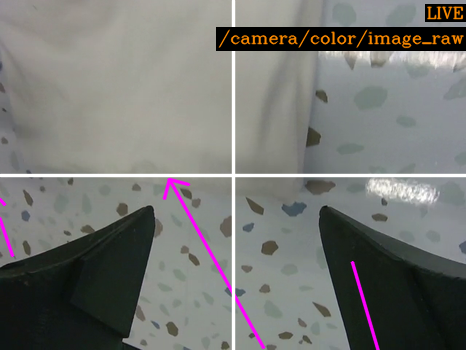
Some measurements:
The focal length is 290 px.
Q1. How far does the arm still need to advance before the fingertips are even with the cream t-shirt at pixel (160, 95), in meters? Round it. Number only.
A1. 0.11

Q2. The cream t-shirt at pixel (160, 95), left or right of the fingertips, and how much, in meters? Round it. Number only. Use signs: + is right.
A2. -0.06

